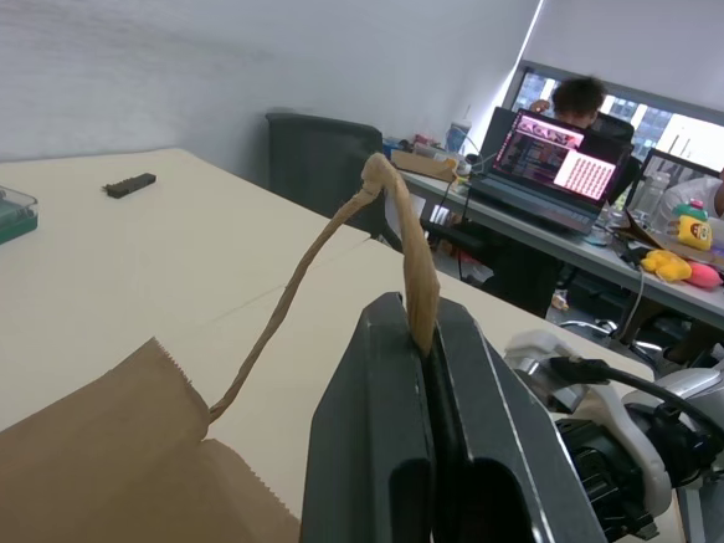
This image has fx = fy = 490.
Prompt: What depth would a depth sensor at the camera report for the laptop screen near (552, 155)?
Response: 1308 mm

Prompt: What depth would a depth sensor at the camera report for pixel (632, 515)?
Response: 260 mm

Prompt: What depth would a depth sensor at the camera report for pixel (26, 44)?
Response: 650 mm

Prompt: What depth would a depth sensor at the camera report for pixel (124, 206)?
Response: 630 mm

Prompt: What depth would a depth sensor at the camera report for pixel (601, 421)?
Response: 276 mm

Prompt: What depth would a depth sensor at the camera report for pixel (667, 423)?
Response: 276 mm

